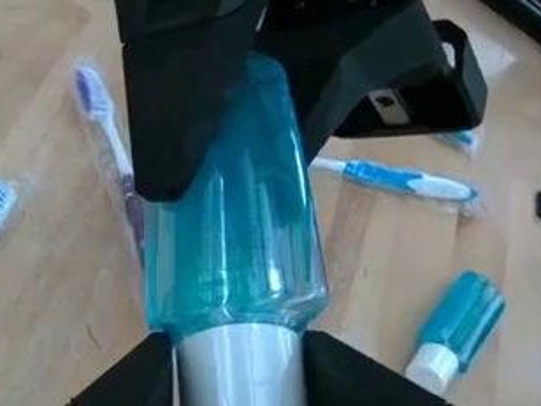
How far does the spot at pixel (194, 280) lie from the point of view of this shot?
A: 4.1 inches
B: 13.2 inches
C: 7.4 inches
A
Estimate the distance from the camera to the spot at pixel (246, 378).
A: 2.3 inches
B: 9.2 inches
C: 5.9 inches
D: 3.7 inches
D
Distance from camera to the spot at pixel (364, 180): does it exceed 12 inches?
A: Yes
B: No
A
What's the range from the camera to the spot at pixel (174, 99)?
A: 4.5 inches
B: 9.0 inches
A
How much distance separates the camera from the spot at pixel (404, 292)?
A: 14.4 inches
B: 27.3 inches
A
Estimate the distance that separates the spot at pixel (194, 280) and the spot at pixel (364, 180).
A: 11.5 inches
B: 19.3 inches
A
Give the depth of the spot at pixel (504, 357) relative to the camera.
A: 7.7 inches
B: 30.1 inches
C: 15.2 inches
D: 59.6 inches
C
